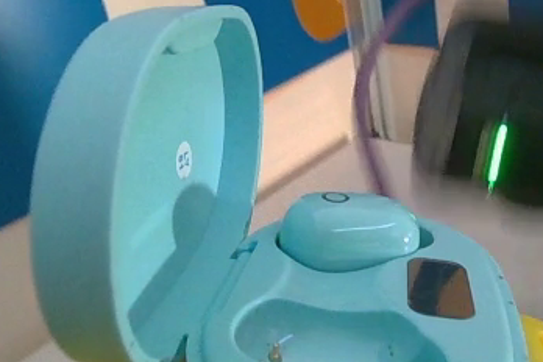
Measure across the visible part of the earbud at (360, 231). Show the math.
Real span ≈ 2.0 cm
Edge pixels: (280, 231), (418, 231)
Apparent span = 418 - 280 = 138 px
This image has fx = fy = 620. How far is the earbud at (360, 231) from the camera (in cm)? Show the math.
Distance from the camera = focal length · real span / apparent span = 620 · 2.0 / 138 = 9.0 cm
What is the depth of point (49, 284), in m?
0.056
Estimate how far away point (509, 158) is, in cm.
19.4
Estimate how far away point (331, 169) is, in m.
0.885
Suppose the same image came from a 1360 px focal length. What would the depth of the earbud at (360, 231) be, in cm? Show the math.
Distance from the camera = focal length · real span / apparent span = 1360 · 2.0 / 138 = 19.7 cm
